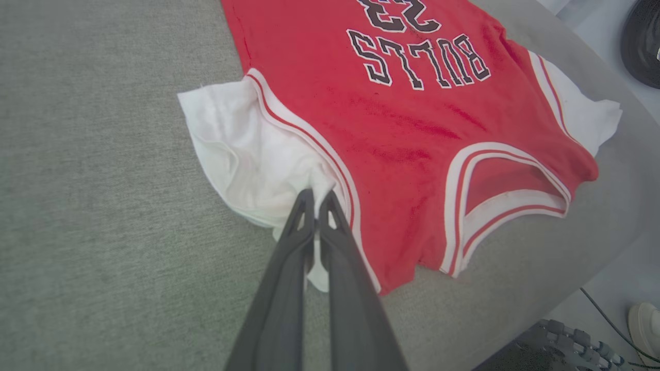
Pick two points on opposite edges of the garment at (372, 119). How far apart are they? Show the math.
Actual span ≈ 30.5 cm
Opposite edges: (236, 46), (551, 215)
Span in pixels = √((551 − 236)² + (215 − 46)²) = 357 px
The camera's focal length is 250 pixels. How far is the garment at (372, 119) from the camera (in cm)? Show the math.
Distance = focal length × actual span / span in pixels = 250 × 30.5 / 357 = 21.4 cm
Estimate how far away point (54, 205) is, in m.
0.123
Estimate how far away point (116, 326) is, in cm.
11.4
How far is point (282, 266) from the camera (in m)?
0.068
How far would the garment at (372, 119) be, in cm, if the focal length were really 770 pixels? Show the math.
Distance = focal length × actual span / span in pixels = 770 × 30.5 / 357 = 65.8 cm
